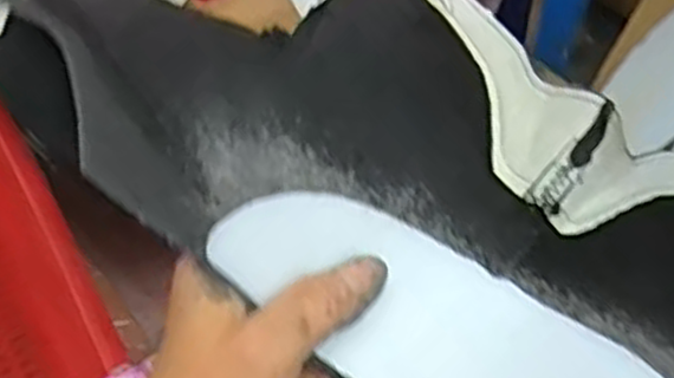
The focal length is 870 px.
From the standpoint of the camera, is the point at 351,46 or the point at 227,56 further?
the point at 351,46

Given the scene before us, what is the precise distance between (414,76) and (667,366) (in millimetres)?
155

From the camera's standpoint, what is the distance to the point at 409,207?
33.6cm

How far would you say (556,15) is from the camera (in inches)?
25.07

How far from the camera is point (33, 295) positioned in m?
1.049

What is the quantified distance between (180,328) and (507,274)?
0.128 m

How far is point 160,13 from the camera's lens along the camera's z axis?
31.8cm

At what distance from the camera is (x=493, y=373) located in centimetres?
30.8

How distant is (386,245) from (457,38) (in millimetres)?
114

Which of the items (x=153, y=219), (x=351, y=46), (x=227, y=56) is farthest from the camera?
(x=351, y=46)

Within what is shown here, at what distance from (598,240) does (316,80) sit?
0.440ft

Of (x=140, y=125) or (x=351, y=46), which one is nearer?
(x=140, y=125)

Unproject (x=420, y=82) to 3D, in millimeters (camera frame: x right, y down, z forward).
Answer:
(36, -44, 365)

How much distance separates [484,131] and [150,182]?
0.144 meters

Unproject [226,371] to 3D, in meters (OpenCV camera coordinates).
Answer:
(-0.035, 0.060, 0.284)

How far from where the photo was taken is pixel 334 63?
1.143 ft

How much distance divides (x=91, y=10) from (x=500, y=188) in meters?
0.168

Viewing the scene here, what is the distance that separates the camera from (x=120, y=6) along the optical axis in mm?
312

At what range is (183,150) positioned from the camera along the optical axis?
300 millimetres

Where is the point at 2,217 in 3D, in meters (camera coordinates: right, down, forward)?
(-0.382, 0.036, 1.052)

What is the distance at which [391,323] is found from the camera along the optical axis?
12.41 inches

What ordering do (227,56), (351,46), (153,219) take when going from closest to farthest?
1. (153,219)
2. (227,56)
3. (351,46)
